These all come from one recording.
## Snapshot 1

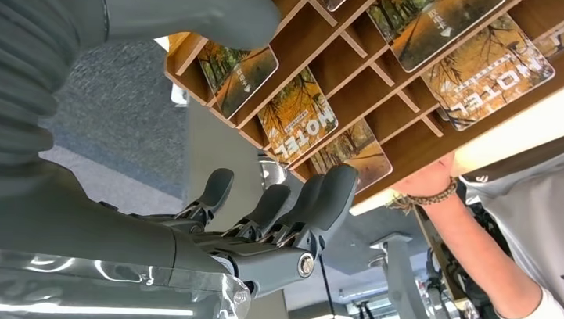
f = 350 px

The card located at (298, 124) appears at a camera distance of 0.232 metres.
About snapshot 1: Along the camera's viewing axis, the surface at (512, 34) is 0.173 metres out.
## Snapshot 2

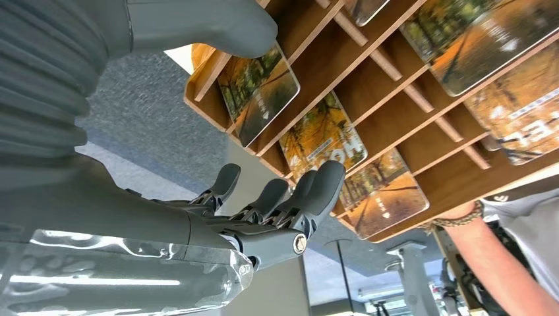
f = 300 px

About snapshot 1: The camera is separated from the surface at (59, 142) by 1.527 metres.
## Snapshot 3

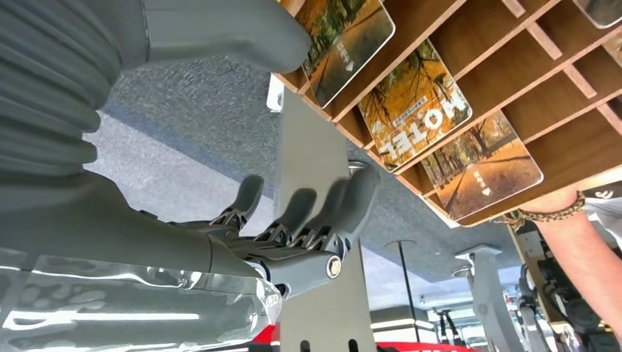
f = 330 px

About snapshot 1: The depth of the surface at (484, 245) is 0.531 metres.
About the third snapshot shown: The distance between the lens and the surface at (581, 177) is 0.159 metres.
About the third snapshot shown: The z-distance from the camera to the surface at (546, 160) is 0.173 metres.
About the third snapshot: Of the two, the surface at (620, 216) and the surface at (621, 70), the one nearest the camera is the surface at (621, 70).
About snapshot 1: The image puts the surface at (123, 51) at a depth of 1.209 metres.
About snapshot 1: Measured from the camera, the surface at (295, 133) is 0.234 metres away.
